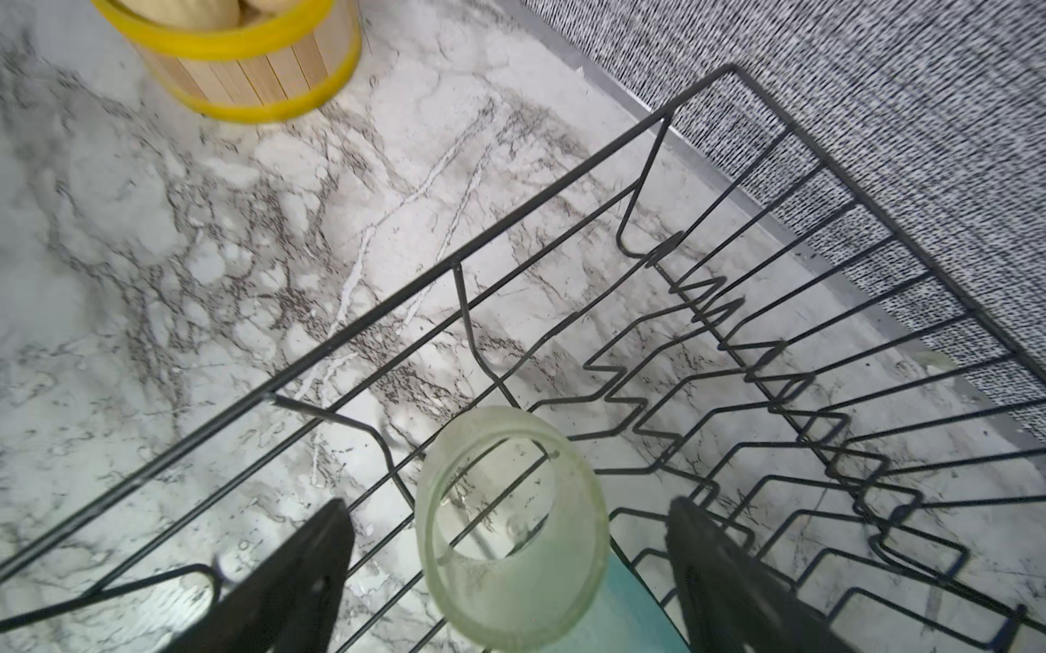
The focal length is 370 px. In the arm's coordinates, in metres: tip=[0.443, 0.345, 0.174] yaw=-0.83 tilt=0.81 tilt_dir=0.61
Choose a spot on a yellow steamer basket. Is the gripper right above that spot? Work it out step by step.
Yellow steamer basket: pixel (259, 73)
Spot straight below the gripper: (471, 479)
Error right in the image ≈ -0.156 m
Error up in the image ≈ 0.252 m
Image right, in the arm's axes = (cos(yaw), sin(yaw)) = (cos(-0.83), sin(-0.83)) = (0.675, -0.738)
Image up, in the arm's axes = (-sin(yaw), cos(yaw)) = (0.738, 0.675)
Move = error right × image right + error up × image up = -0.156 × (0.675, -0.738) + 0.252 × (0.738, 0.675) = (0.081, 0.285) m
New position = tip + move = (0.443, 0.345) + (0.081, 0.285) = (0.524, 0.630) m
Length of the move = √(0.081² + 0.285²) = 0.296 m
Lined up (within 0.02 m)? 0.296 ≥ 0.02, so no
